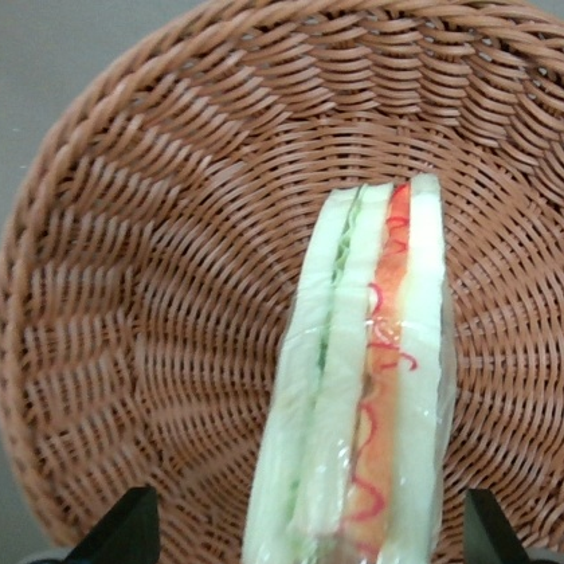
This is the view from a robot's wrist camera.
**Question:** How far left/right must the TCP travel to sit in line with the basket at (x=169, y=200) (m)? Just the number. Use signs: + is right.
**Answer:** -0.070

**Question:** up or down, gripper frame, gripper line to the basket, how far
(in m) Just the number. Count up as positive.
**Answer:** +0.097

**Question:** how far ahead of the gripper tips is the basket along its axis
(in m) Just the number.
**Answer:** 0.087

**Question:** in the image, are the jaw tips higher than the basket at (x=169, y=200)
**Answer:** no

